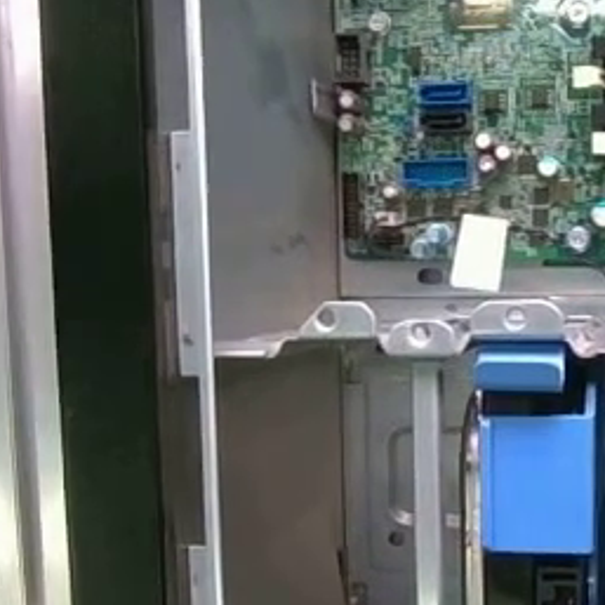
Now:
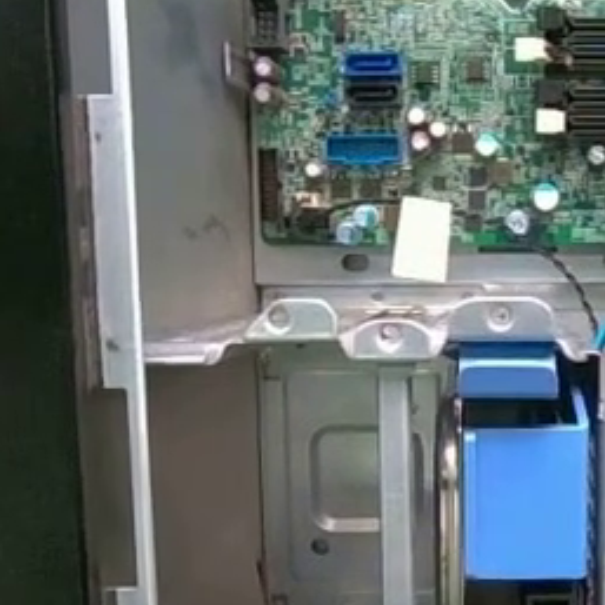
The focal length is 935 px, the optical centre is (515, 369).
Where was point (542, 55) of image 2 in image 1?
[598, 81]
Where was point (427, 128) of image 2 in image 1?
[492, 151]
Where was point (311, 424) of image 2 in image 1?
[389, 426]
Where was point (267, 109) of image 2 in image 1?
[350, 137]
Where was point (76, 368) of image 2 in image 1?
[157, 360]
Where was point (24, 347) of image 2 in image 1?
[116, 340]
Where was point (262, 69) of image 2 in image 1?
[345, 101]
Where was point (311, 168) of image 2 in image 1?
[389, 190]
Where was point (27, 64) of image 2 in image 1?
[121, 108]
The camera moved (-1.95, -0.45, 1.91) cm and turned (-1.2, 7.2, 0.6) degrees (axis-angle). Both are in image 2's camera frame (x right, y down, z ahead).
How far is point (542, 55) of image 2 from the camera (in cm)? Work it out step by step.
In image 1: (598, 81)
Lens distortion: small
Without the rotation = (598, 81) rotated by (1.2, -7.2, -0.6) degrees = (477, 60)
Disparity in x = 477 - 542 = -65 px
Pixels from centre = 477 - 515 = -38 px
Depth = (focal length * move right - pixels from centre * move ahead) / disparity = (935 * (-1.95) - (-38) * 1.91) / (-65) = (-1823.25 - (-72.58)) / (-65) = -1750.67 / (-65) = 26.9 cm
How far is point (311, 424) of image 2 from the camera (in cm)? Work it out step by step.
In image 1: (389, 426)
Lens distortion: small
Without the rotation = (389, 426) rotated by (1.2, -7.2, -0.6) degrees = (267, 410)
Disparity in x = 267 - 311 = -44 px
Pixels from centre = 267 - 515 = -248 px
Depth = (focal length * move right - pixels from centre * move ahead) / disparity = (935 * (-1.95) - (-248) * 1.91) / (-44) = (-1823.25 - (-473.68)) / (-44) = -1349.57 / (-44) = 30.7 cm
